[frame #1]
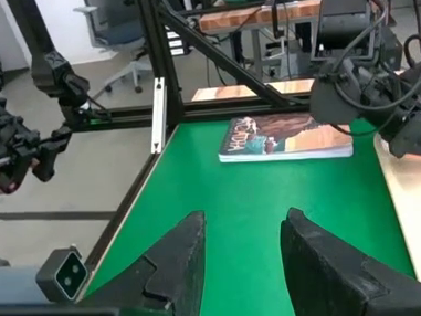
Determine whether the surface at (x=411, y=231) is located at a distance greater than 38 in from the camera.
No
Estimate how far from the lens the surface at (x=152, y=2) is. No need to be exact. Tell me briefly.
The camera is 25 in from the surface at (x=152, y=2).
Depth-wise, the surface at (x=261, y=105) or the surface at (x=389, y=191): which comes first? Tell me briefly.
That's the surface at (x=389, y=191).
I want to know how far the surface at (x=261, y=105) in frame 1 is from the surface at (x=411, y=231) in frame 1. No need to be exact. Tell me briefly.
About 16 in.
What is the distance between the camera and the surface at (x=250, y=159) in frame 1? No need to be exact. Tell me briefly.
The surface at (x=250, y=159) in frame 1 sits about 23 in away.
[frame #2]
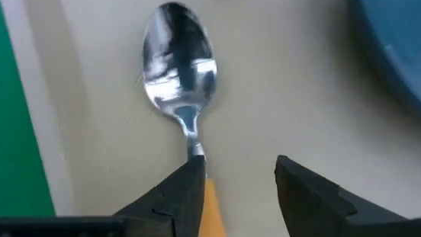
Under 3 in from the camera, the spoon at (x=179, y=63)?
No
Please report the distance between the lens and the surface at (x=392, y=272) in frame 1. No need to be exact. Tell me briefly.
The surface at (x=392, y=272) in frame 1 sits about 3 in away.
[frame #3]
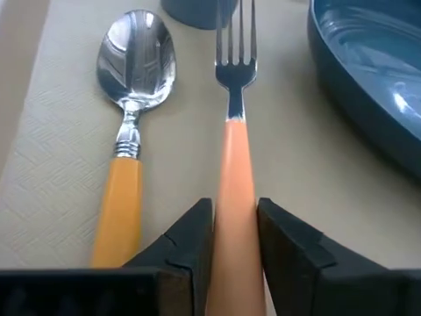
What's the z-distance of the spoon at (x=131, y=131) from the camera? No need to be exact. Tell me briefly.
Estimated at 5 in.
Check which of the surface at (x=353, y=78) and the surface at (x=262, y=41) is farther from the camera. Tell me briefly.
The surface at (x=262, y=41) lies farther out.
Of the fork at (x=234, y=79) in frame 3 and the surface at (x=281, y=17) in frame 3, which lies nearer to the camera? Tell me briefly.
The fork at (x=234, y=79) in frame 3, by the look of it.
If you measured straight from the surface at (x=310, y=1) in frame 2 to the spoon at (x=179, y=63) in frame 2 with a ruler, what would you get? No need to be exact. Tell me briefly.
They're about 5 in apart.
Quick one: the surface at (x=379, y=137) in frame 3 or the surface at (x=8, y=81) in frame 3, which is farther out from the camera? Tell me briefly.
The surface at (x=379, y=137) in frame 3 is more distant.
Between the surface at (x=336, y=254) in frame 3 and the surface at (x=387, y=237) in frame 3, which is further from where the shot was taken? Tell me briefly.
The surface at (x=387, y=237) in frame 3, I'd say.
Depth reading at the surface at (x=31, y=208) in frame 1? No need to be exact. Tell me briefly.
I'd estimate 87 in.
